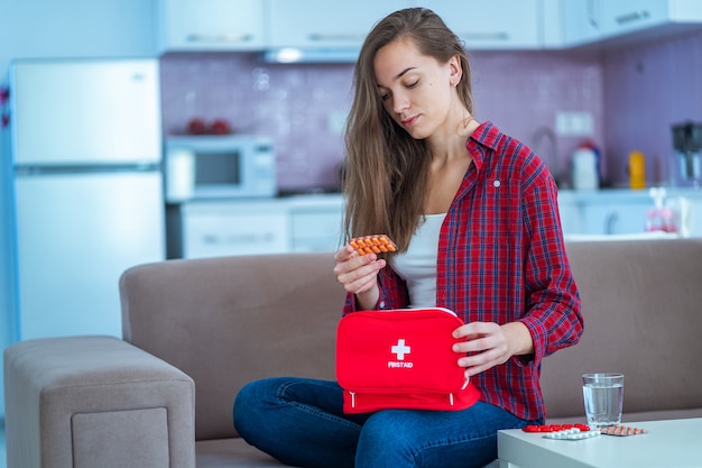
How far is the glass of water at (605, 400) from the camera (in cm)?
189.9
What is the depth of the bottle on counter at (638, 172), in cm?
589.5
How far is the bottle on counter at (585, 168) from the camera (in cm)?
603.9
